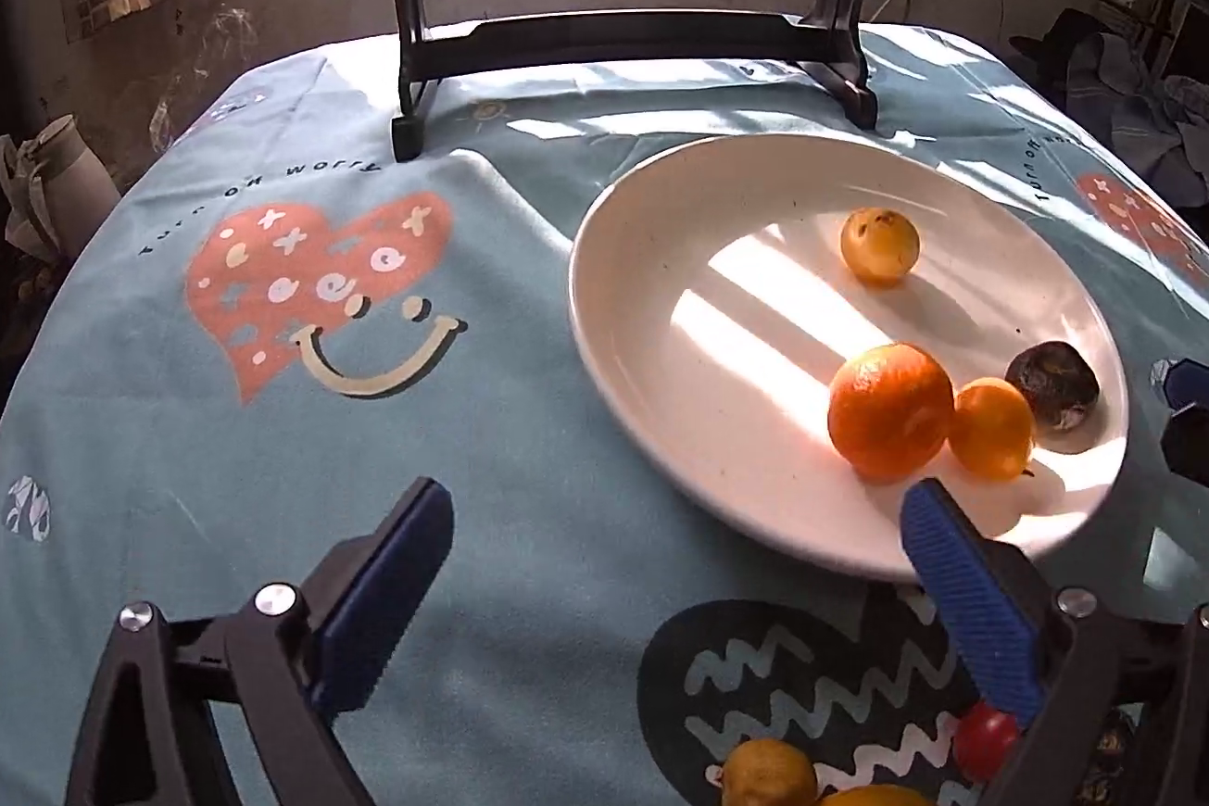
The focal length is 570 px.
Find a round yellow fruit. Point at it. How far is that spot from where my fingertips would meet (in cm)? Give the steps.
Where the fingertips would meet: at (674, 469), depth ≈ 13.1 cm
Round yellow fruit: at (879, 245), depth ≈ 25.5 cm
Forward = object depth - fingertip depth = 25.5 - 13.1 = 12.4 cm
Right of the fingertips ≈ 9.6 cm
Down from the fingertips ≈ -7.0 cm
Total distance = sqrt(forward^2 + right^2 + down^2) = sqrt(12.4^2 + 9.6^2 + (-7.0)^2) = 17.2 cm
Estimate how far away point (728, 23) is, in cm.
40.5
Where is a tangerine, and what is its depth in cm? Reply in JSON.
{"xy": [893, 410], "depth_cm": 17.1}
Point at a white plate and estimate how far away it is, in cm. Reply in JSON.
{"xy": [601, 327], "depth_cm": 20.5}
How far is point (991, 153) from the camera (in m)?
0.386
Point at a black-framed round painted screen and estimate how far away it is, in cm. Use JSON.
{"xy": [638, 40], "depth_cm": 39.5}
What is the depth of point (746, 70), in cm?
47.1
